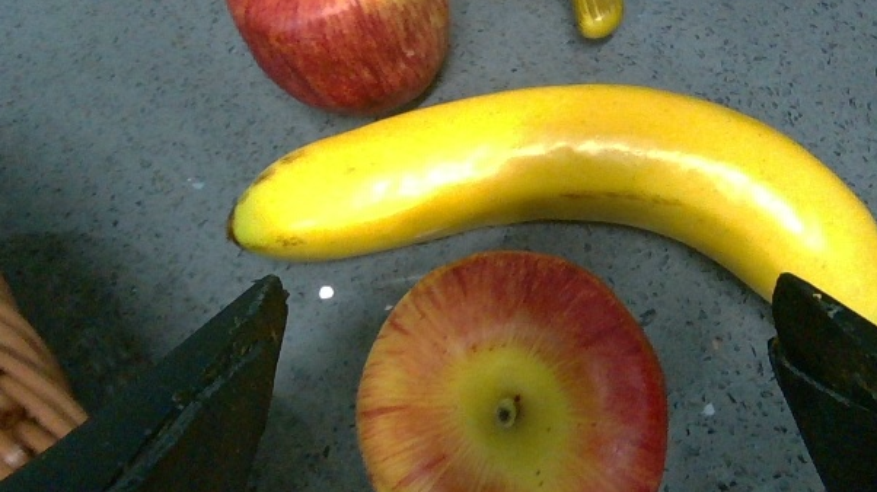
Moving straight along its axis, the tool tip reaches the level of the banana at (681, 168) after 56 mm.
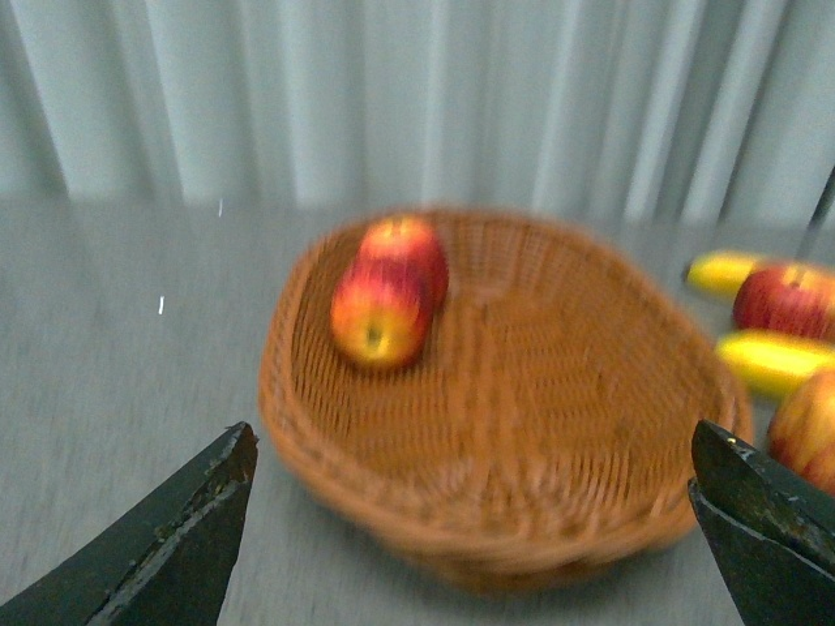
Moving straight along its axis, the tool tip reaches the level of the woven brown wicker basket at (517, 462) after 123 mm.
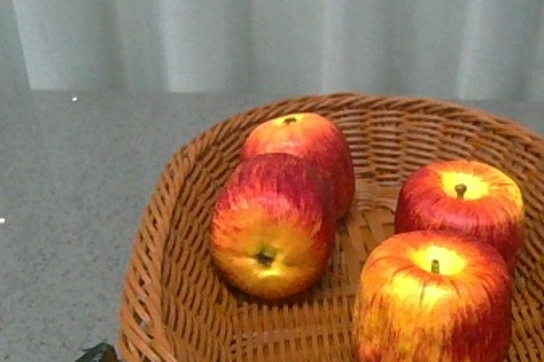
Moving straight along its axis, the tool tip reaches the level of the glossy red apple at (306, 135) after 266 mm.
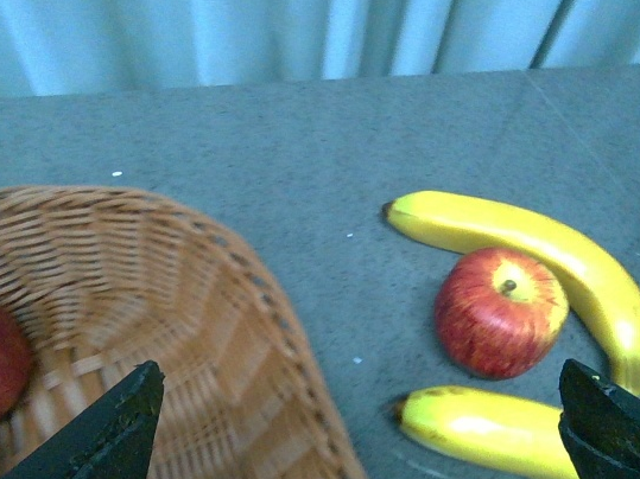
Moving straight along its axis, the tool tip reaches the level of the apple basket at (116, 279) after 159 mm.
